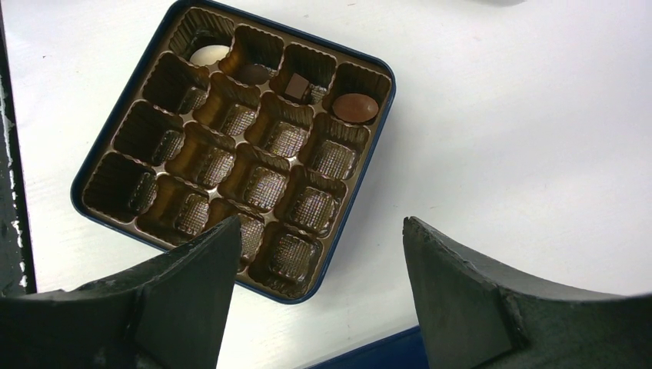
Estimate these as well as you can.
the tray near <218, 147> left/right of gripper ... Left
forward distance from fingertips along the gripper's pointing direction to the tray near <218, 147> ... 0.119 m
